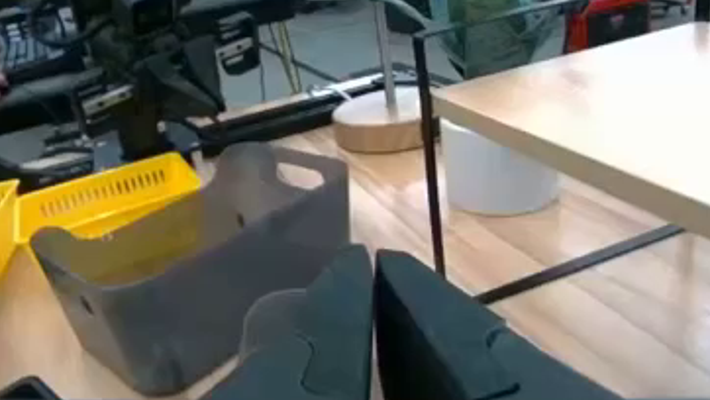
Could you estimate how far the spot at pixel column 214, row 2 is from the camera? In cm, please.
~106.6 centimetres
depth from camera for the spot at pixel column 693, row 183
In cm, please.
~21.6 centimetres
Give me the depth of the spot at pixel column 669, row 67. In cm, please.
~33.1 centimetres
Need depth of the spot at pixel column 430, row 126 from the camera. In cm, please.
~36.2 centimetres
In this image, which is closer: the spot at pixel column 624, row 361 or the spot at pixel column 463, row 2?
The spot at pixel column 624, row 361
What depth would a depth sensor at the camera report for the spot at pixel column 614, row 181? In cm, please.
~23.6 centimetres
